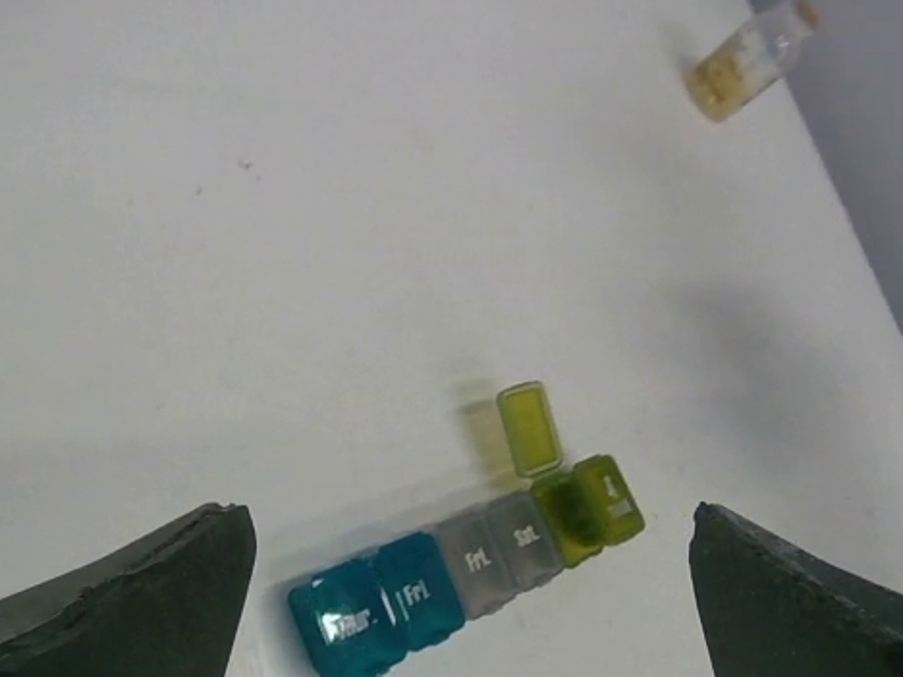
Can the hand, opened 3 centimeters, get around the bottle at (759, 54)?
no

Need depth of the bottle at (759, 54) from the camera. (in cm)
57.1 centimeters

